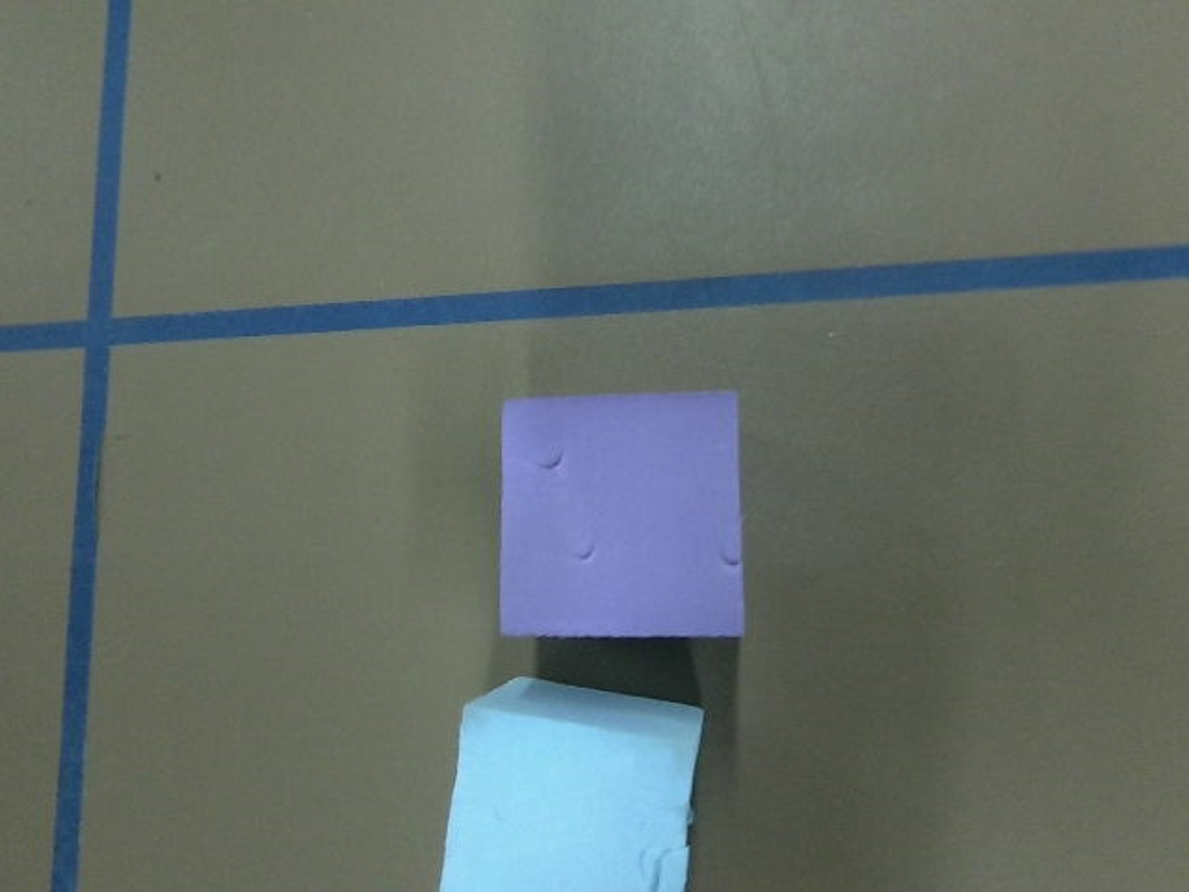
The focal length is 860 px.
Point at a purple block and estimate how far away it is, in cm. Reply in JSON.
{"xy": [621, 547], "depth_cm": 21.3}
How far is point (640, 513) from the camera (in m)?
0.213
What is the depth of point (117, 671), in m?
0.295
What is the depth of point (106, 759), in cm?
29.3
